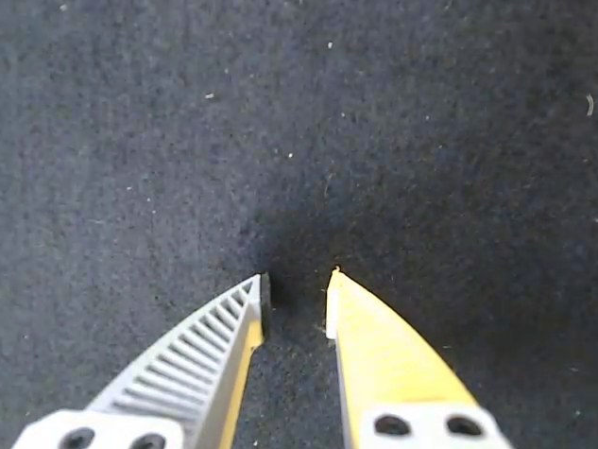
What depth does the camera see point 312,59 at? About 10.3 centimeters.
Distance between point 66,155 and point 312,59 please About 6.8 centimeters.
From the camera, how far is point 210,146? About 10.9 centimeters.
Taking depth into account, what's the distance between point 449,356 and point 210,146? About 8.6 centimeters.
